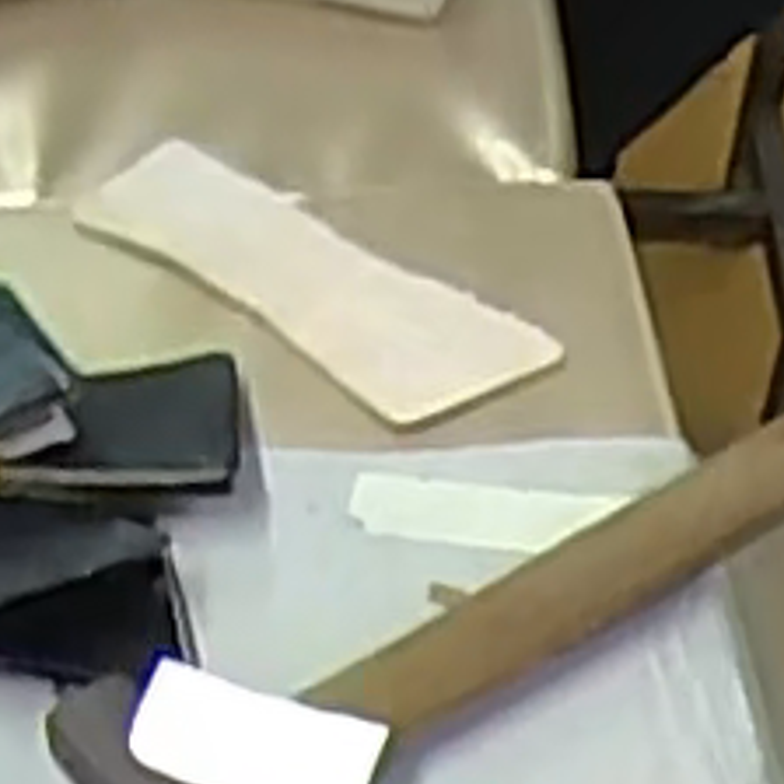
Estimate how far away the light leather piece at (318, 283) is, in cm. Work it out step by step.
Edges: (100, 182), (495, 394)
True size ~ 11.9 cm
Apparent size = sqrt((495 - 100)**2 + (394 - 182)**2) = 448 px
Focal length ~ 2110 px
Distance from the camera = focal length * true size / apparent size = 2110 * 11.9 / 448 = 56.0 cm
